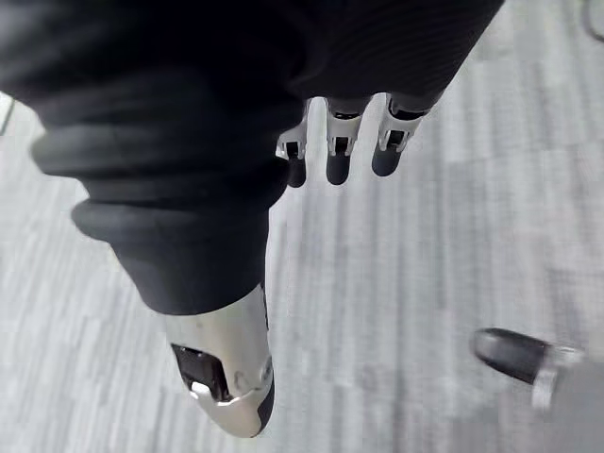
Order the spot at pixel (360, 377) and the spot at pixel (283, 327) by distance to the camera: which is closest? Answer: The spot at pixel (360, 377)
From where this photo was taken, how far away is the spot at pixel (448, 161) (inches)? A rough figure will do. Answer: Roughly 23 inches
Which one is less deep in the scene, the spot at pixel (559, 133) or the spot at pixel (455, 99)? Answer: The spot at pixel (559, 133)
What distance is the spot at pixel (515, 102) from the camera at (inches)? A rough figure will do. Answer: Roughly 22 inches
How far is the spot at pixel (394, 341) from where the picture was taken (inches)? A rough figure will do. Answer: Roughly 22 inches
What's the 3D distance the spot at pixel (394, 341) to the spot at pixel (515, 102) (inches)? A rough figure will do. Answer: Roughly 21 inches
